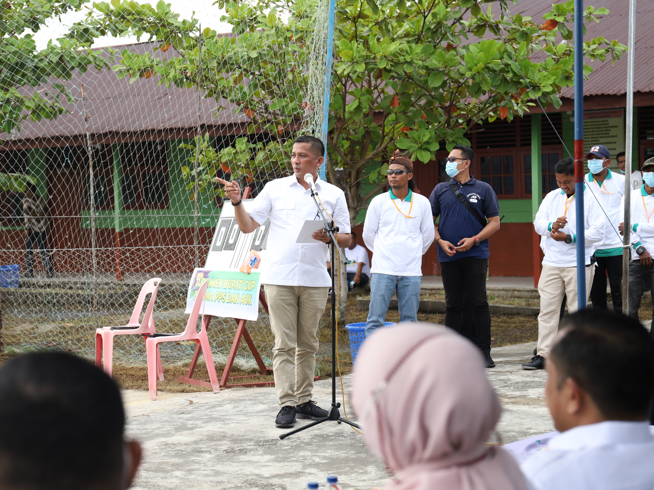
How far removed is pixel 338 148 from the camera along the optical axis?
888 centimetres

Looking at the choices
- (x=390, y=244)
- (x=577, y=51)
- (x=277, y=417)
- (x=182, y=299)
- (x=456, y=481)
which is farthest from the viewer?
(x=182, y=299)

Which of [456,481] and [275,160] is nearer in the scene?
[456,481]

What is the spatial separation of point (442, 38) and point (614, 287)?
3212 mm

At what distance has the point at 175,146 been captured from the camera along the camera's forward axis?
13.3m

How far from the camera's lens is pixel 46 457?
110 centimetres

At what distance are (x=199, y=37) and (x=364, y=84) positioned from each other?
4.21m

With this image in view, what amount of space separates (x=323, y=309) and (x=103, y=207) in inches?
428

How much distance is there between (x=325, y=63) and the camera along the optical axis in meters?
6.69

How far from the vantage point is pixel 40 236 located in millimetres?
12425

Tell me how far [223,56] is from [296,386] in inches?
152

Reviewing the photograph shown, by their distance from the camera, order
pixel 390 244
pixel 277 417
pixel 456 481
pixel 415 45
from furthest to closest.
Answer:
pixel 415 45 > pixel 390 244 > pixel 277 417 > pixel 456 481

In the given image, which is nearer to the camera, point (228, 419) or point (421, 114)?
point (228, 419)

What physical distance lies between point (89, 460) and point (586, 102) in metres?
10.6

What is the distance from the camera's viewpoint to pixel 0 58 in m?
8.72

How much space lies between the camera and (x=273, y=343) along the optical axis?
26.1ft

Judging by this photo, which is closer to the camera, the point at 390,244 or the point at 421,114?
the point at 390,244

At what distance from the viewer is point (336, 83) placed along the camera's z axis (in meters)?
8.45

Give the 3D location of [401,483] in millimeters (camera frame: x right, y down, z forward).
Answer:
(131, 422, 1311)

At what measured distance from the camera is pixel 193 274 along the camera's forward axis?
6495mm

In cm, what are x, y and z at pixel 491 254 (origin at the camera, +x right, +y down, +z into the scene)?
(290, 16, 1307)

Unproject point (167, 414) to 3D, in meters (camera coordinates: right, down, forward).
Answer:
(-1.09, 1.16, 5.06)

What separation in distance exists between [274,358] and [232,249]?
1.74 m
